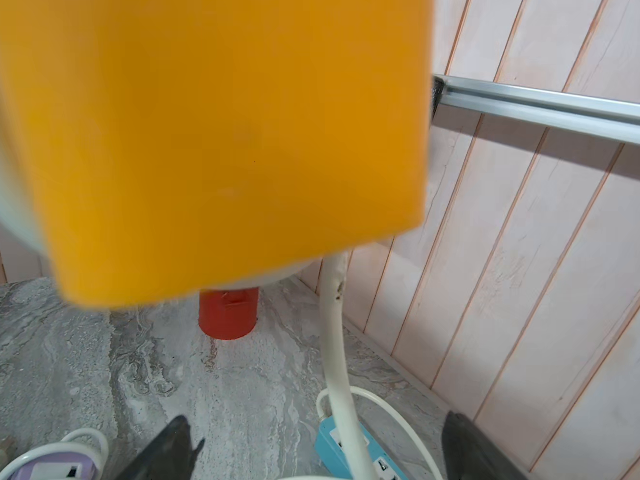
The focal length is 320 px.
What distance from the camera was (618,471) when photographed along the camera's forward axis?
350 millimetres

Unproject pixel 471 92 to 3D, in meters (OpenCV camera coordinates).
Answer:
(0.178, -0.161, 0.383)

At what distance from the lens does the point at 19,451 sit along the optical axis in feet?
1.034

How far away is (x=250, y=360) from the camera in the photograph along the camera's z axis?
465mm

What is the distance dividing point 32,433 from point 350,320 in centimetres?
46.4

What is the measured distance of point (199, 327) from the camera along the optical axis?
50.7cm

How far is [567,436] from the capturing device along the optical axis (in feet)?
1.258

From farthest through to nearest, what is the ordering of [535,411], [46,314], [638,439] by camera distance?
1. [46,314]
2. [535,411]
3. [638,439]

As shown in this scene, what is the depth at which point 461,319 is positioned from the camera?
472mm

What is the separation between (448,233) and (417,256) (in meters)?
0.062

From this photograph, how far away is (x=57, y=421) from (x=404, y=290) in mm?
478

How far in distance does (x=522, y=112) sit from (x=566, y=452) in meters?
0.381

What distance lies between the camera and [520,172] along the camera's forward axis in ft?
1.300

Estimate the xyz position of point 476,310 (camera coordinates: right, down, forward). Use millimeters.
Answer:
(223, 93, 455)

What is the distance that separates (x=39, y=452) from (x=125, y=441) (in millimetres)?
100

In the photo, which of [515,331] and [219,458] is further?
[515,331]

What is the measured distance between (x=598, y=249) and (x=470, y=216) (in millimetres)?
141

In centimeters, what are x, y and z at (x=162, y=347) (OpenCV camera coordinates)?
(-22.6, 14.4, 46.2)

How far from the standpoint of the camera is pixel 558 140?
0.368m

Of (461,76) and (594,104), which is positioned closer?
(594,104)

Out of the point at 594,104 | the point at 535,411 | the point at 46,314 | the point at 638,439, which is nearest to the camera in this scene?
the point at 594,104

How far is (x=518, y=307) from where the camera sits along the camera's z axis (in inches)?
16.36

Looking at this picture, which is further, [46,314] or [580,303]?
[46,314]
